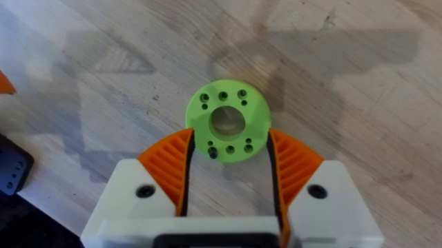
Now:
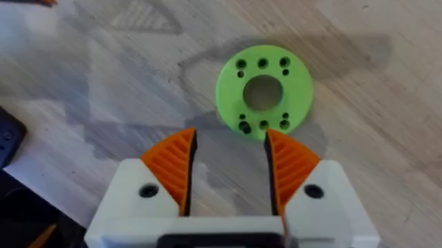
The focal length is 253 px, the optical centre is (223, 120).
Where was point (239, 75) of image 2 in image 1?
[204, 107]
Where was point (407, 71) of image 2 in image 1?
[360, 94]
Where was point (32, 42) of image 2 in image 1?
[32, 86]
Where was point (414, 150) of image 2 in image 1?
[376, 166]
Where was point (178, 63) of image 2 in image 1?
[153, 98]
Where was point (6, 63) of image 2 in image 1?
[13, 104]
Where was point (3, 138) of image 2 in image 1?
[14, 167]
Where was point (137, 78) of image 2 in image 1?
[120, 112]
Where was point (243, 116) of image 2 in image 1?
[211, 143]
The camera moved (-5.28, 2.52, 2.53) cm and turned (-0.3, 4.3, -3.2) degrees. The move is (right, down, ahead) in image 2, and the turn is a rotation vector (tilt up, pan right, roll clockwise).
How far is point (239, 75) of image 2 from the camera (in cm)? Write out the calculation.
Same point in image 1: (204, 107)
Lens distortion: small
With the camera's turn undone = (204, 107) rotated by (0.3, -4.3, 3.2) degrees = (186, 104)
Parallax in x = 186 - 239 = -53 px
Pixels from centre = 186 - 223 = -37 px
Depth = (focal length × move right - pixels from centre × move ahead) / parallax = (253 × (-5.28) - (-37) × 2.53) / (-53) = (-1335.84 - (-93.61)) / (-53) = -1242.23 / (-53) = 23.4 cm
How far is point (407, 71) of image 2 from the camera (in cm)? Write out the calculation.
Same point in image 1: (360, 94)
Lens distortion: small
With the camera's turn undone = (360, 94) rotated by (0.3, -4.3, 3.2) degrees = (338, 101)
Parallax in x = 338 - 407 = -69 px
Pixels from centre = 338 - 223 = 115 px
Depth = (focal length × move right - pixels from centre × move ahead) / parallax = (253 × (-5.28) - 115 × 2.53) / (-69) = (-1335.84 - 290.95) / (-69) = -1626.79 / (-69) = 23.6 cm
